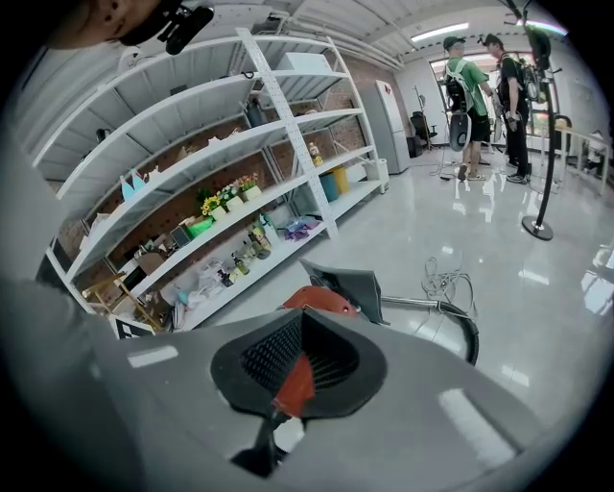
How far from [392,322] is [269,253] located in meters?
0.889

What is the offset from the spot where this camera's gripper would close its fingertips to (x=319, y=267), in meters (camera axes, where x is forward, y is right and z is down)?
(0.309, 0.044, 0.016)

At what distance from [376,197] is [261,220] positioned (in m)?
1.341

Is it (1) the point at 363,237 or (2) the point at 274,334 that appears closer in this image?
(2) the point at 274,334

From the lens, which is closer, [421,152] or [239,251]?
[239,251]

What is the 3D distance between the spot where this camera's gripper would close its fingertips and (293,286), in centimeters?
88.3

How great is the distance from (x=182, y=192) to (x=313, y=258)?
128.0 cm

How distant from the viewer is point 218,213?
3.036ft

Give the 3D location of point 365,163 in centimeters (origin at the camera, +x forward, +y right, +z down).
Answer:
(155.0, 70.0, -96.8)

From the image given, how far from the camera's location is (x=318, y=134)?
1.558 meters

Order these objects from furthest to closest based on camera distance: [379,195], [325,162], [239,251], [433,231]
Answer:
[379,195]
[239,251]
[325,162]
[433,231]

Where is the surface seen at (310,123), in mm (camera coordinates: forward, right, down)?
(1057, 29, -1058)

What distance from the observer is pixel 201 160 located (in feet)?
2.253

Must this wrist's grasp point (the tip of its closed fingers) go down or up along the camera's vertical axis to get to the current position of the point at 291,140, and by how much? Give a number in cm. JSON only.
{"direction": "up", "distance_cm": 73.8}

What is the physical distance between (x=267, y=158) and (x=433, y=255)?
156.0cm

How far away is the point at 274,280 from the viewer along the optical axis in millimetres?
1079

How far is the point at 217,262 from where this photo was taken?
1086mm

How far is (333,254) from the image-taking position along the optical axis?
106.8cm

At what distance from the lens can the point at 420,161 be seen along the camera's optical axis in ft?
7.031

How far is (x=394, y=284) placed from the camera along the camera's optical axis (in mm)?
665

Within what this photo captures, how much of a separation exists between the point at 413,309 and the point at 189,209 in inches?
67.98

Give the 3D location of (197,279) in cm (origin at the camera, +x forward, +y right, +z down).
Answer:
(118.3, -106.2, 34.0)

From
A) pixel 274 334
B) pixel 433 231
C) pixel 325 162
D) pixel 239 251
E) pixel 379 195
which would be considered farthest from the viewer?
pixel 379 195

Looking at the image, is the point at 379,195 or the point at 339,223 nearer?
the point at 339,223

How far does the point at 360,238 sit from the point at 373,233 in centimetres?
11.4

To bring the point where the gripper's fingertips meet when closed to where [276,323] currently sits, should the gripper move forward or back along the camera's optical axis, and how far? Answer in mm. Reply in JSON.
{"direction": "back", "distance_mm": 21}

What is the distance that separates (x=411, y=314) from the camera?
0.510 meters
